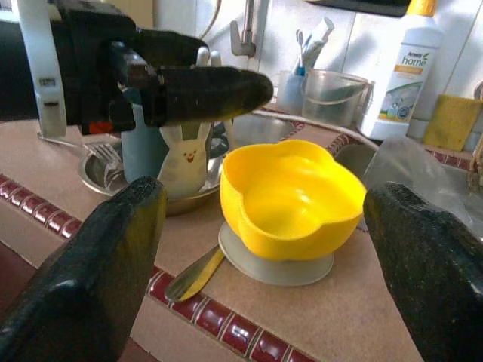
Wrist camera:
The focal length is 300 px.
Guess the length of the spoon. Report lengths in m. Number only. 0.055
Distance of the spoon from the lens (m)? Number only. 0.219
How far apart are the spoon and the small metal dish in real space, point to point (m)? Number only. 0.067
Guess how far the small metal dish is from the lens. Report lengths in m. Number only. 0.260
